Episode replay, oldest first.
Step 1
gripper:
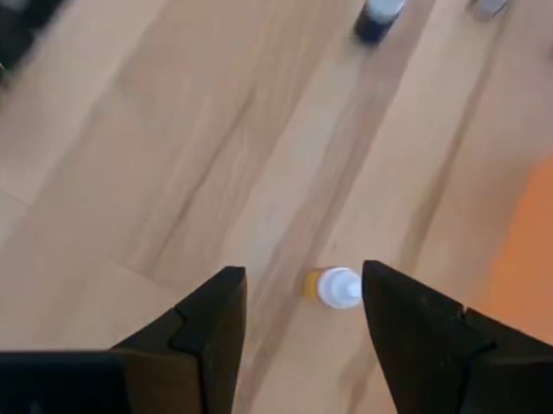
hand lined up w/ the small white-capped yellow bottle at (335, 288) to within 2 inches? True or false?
True
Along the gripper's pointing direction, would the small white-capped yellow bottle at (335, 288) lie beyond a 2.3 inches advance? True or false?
False
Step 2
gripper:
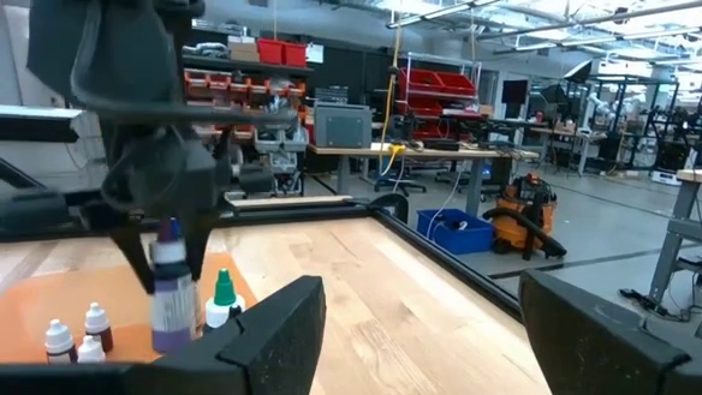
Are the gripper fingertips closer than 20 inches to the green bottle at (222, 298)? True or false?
True
